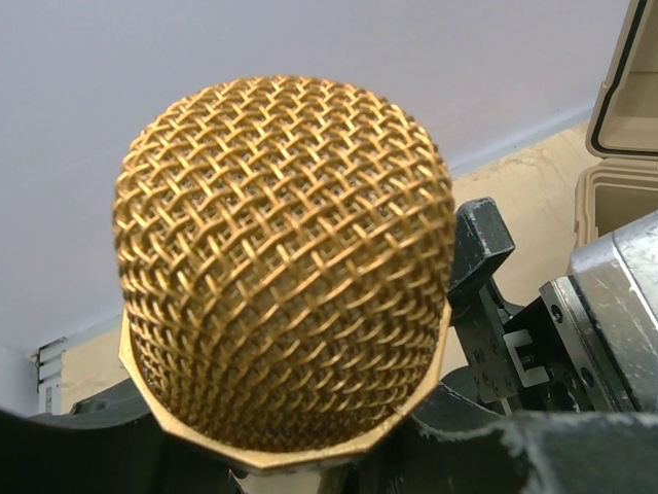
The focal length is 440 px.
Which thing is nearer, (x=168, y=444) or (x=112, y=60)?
(x=168, y=444)

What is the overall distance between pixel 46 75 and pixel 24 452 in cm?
48.7

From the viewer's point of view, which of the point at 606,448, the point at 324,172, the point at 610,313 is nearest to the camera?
the point at 606,448

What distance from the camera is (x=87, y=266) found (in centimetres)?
58.8

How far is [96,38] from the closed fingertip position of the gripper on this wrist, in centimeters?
40.6

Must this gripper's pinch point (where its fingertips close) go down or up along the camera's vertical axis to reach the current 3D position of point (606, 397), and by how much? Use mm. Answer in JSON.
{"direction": "down", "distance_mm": 19}

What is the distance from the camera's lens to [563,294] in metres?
0.140

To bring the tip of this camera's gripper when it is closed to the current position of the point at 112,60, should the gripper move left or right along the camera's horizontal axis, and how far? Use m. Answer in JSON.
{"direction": "left", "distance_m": 0.204}

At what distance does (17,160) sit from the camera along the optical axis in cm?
46.1

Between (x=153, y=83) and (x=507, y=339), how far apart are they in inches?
17.17

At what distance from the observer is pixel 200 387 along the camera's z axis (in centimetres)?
6.0

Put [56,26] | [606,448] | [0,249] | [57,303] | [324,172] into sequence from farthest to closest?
[57,303] > [0,249] > [56,26] > [324,172] > [606,448]

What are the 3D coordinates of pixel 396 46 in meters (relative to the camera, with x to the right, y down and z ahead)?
(0.082, -0.243, 0.539)

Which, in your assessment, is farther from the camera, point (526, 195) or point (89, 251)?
point (526, 195)

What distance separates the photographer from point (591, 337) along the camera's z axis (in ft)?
0.437

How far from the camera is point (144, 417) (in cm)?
6.7

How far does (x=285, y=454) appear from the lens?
6.6 cm

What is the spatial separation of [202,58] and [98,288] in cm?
35.9

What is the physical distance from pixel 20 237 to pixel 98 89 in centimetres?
21.6

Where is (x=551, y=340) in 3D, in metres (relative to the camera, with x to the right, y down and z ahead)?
(0.082, 0.034, 0.164)

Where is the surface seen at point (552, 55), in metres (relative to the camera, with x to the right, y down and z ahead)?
(0.324, -0.278, 0.643)

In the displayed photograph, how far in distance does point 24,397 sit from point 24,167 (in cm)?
33.8

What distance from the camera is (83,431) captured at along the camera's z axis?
0.144ft

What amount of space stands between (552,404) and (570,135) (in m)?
0.656

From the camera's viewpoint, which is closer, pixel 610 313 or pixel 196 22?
pixel 610 313

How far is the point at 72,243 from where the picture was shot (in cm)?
55.5

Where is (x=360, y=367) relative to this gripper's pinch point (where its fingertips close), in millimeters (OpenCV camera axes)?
(14, -10, -93)
